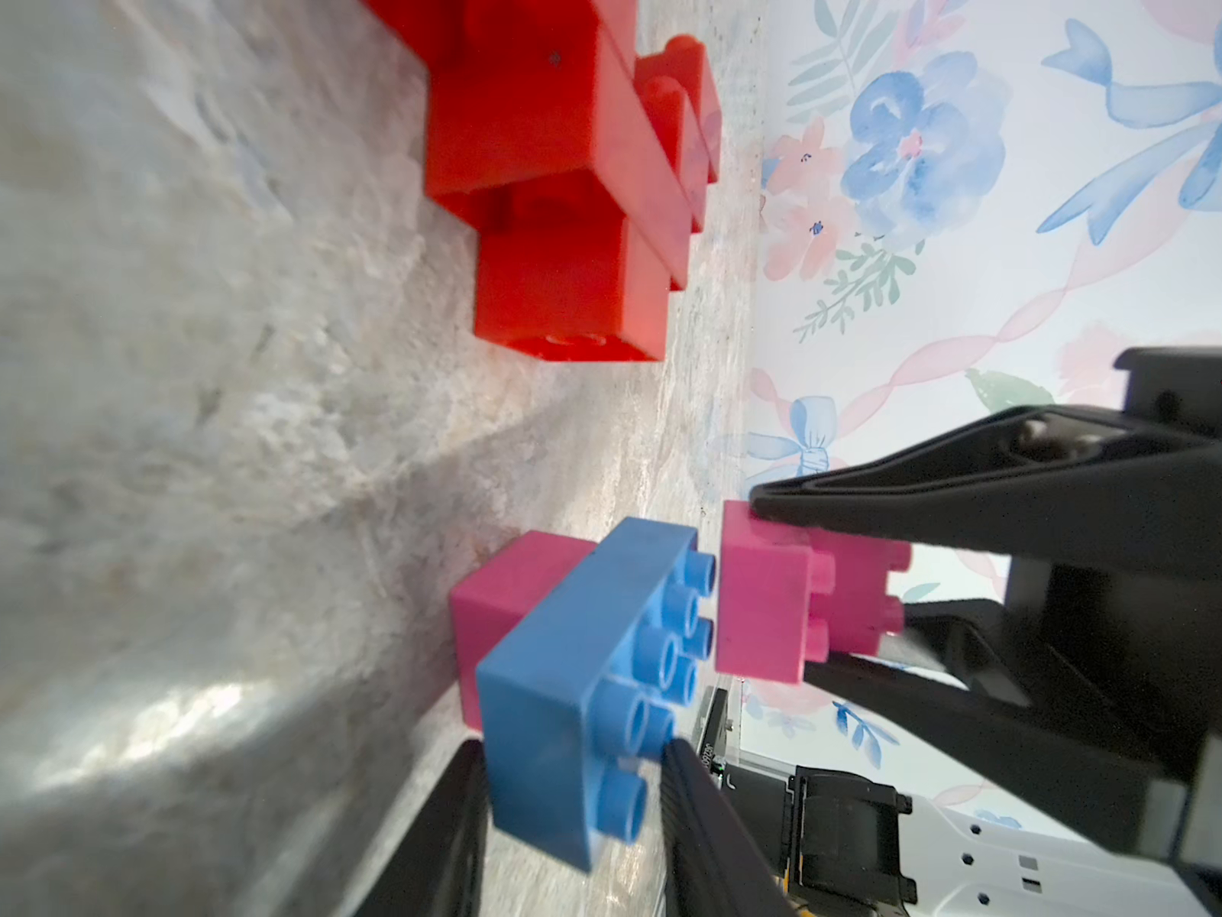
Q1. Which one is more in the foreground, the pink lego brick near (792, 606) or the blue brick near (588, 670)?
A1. The nearer one is the blue brick.

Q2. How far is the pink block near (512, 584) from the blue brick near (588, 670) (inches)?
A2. Roughly 1.2 inches in a straight line.

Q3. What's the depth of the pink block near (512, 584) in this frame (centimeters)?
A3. Approximately 10.1 centimeters.

